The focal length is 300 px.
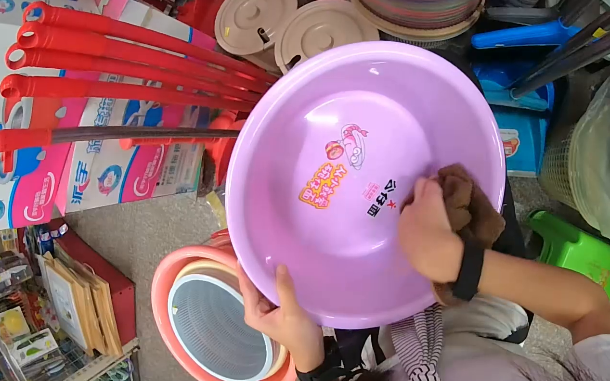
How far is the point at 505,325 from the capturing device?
12.68 inches

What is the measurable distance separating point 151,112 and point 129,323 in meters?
1.09

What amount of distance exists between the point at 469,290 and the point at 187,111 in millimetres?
785

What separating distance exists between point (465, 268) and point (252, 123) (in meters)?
0.24

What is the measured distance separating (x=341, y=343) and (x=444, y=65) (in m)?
0.34

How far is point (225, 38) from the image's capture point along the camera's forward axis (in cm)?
62.7

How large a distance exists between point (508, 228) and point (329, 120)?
0.34m

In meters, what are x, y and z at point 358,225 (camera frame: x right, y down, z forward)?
(0.077, 0.050, 0.419)

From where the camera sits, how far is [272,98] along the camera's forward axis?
0.25 meters

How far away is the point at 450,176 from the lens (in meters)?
0.35

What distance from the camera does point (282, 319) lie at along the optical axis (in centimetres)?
28.9

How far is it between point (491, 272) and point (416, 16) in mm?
426

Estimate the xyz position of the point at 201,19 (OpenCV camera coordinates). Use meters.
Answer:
(-0.351, -0.568, 0.816)

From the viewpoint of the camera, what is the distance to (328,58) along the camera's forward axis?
0.798 feet

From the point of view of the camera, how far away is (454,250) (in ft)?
0.85

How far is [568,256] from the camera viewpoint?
1.402 ft

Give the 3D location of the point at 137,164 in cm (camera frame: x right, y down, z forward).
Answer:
(-40.9, -6.7, 63.5)

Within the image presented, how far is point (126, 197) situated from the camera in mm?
661
